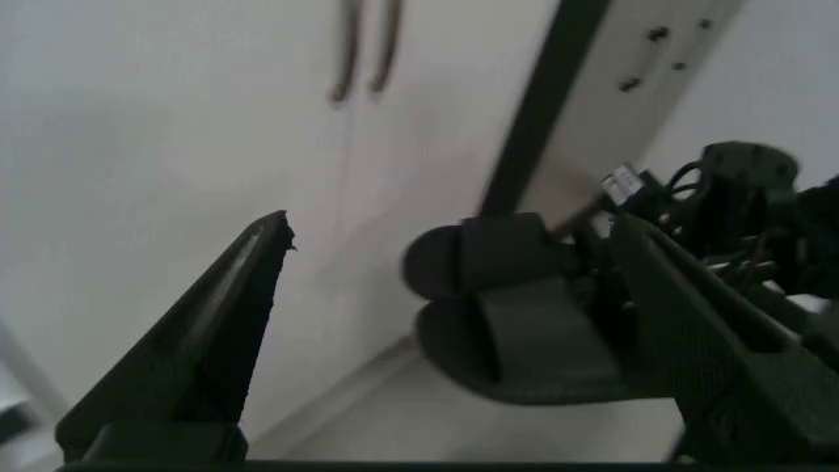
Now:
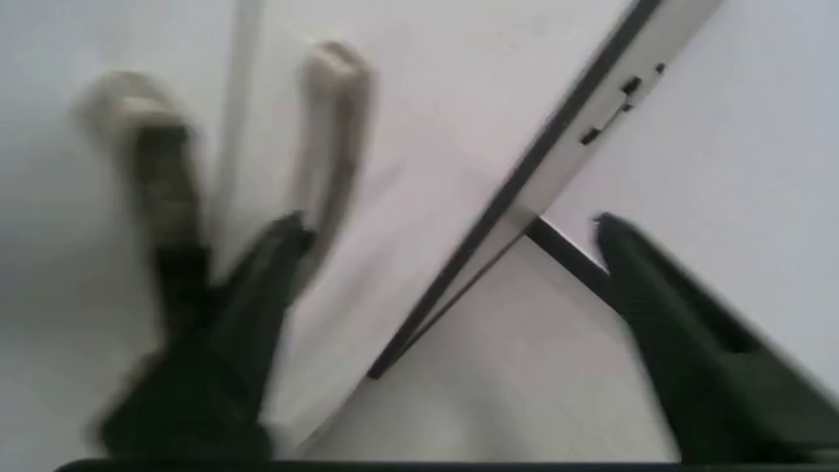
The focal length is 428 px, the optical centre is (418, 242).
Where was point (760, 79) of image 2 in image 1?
out of view
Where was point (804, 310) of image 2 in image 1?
out of view
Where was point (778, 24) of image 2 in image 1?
out of view
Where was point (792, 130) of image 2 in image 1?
out of view
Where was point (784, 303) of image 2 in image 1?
out of view
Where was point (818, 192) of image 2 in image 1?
out of view
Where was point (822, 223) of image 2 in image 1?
out of view
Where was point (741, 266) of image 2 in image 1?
out of view
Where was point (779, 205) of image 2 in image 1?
out of view
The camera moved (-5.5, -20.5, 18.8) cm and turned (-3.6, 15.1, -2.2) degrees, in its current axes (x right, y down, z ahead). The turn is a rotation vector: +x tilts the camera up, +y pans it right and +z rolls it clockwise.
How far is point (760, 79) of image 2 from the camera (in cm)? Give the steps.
Same point in image 1: out of view, so can't triangulate
Estimated depth ≈ 84.6 cm
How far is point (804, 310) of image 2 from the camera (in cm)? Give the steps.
Same point in image 1: out of view, so can't triangulate
Estimated depth ≈ 98.9 cm
